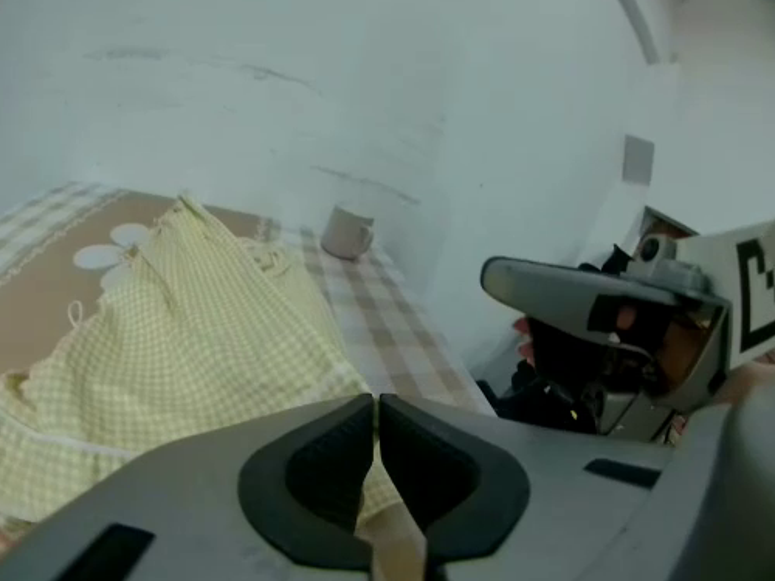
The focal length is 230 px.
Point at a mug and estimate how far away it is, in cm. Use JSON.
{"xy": [346, 231], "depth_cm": 41.5}
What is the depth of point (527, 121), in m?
0.495
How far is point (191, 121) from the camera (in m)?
0.325
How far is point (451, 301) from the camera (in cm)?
79.8
